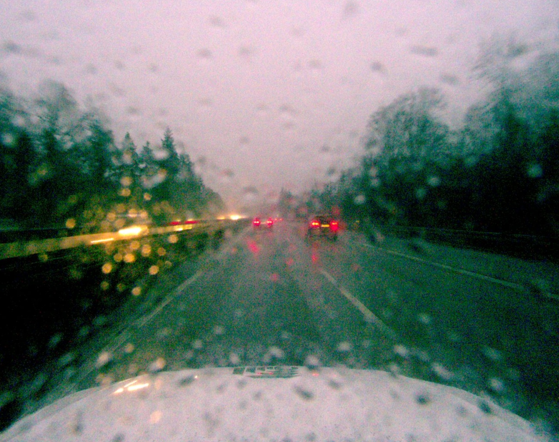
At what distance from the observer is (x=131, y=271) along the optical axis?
891cm

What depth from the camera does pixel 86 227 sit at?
8.54 m

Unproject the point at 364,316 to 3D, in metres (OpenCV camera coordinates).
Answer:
(1.32, 1.46, 6.35)

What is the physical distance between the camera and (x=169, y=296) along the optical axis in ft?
25.4

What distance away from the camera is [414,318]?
5984 mm

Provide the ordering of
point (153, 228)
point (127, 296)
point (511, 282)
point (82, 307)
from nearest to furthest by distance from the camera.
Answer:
point (82, 307), point (127, 296), point (511, 282), point (153, 228)

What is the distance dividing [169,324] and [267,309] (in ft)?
5.65

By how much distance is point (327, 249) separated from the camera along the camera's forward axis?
24.6 metres

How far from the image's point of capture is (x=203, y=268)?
39.0 ft

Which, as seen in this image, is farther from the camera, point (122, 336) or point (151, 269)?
point (151, 269)

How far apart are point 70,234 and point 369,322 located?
19.3ft

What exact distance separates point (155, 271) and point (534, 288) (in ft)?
29.2

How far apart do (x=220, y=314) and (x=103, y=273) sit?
383 centimetres

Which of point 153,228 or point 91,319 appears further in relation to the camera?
point 153,228

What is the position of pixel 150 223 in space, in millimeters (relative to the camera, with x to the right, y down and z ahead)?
(-7455, 116, 22721)

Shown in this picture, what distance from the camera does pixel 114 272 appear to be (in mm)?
9619

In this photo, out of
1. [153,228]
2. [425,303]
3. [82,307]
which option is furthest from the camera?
[153,228]

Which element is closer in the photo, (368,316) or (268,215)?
(368,316)

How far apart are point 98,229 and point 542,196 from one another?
3103 cm

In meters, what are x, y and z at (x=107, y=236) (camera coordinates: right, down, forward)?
(-4.54, 0.39, 10.30)

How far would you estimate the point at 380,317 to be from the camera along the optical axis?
20.1 ft

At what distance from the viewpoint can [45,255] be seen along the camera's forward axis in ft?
25.5

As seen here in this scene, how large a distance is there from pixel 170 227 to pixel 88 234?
27.2 feet
